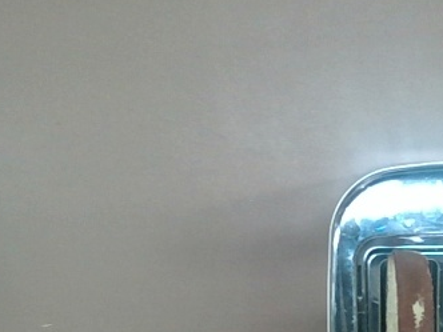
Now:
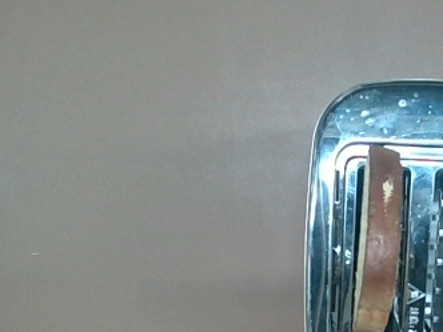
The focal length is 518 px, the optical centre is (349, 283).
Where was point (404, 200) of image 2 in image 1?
[432, 293]
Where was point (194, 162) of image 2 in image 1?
[202, 224]
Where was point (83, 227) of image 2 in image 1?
[93, 296]
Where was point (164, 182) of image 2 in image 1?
[173, 246]
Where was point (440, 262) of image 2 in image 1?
out of view
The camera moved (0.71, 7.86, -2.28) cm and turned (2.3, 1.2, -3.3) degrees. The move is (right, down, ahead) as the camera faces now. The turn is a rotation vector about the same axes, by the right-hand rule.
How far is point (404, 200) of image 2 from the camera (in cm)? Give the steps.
Same point in image 1: (432, 293)
Lens distortion: small
With the camera's turn undone = (432, 293) rotated by (-2.3, -1.2, 3.3) degrees = (420, 318)
Parallax in y = 318 − 200 = 118 px
Pixels from centre = 318 − 283 = 35 px
Depth = (focal length × move down − pixels from centre × move ahead) / parallax = (518 × 7.86 − 35 × (-2.28)) / 118 = (4071.48 − (-79.8)) / 118 = 4151.28 / 118 = 35.2 cm
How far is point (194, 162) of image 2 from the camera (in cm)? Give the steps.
Same point in image 1: (202, 224)
Lens distortion: small
With the camera's turn undone = (202, 224) rotated by (-2.3, -1.2, 3.3) degrees = (194, 236)
Parallax in y = 236 − 162 = 74 px
Pixels from centre = 236 − 283 = -47 px
Depth = (focal length × move down − pixels from centre × move ahead) / parallax = (518 × 7.86 − (-47) × (-2.28)) / 74 = (4071.48 − 107.16) / 74 = 3964.32 / 74 = 53.6 cm
